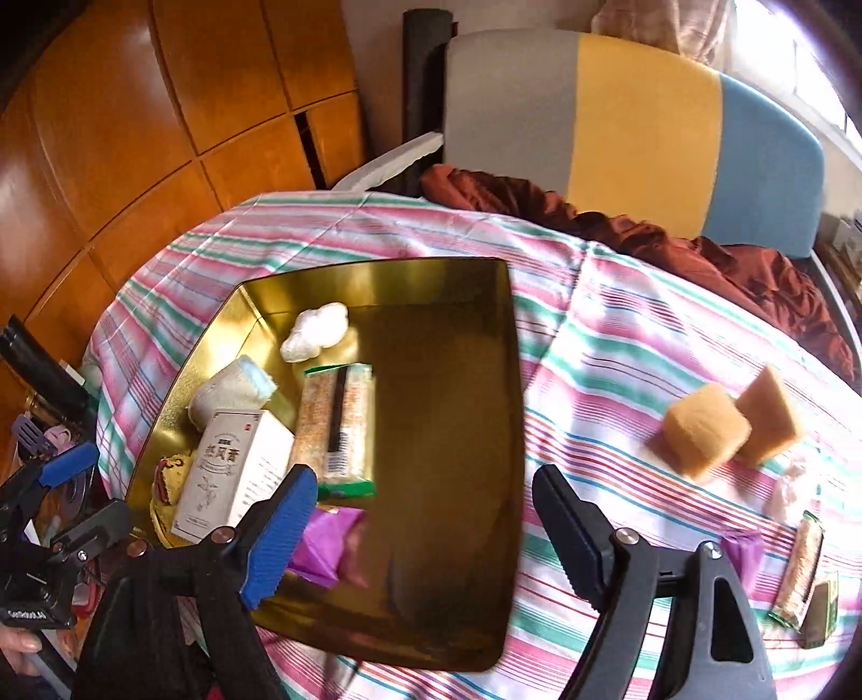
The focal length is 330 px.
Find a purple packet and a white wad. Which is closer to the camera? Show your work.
Purple packet: at (326, 546), depth ≈ 16.3 cm
White wad: at (315, 336), depth ≈ 27.0 cm
Comparison: 16.3 < 27.0
Closer to the camera: purple packet
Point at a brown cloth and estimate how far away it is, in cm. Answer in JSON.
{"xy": [646, 237], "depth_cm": 31.1}
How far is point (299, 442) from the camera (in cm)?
21.3
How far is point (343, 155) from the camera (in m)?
1.054
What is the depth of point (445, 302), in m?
0.296
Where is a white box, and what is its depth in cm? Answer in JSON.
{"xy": [232, 474], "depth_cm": 16.6}
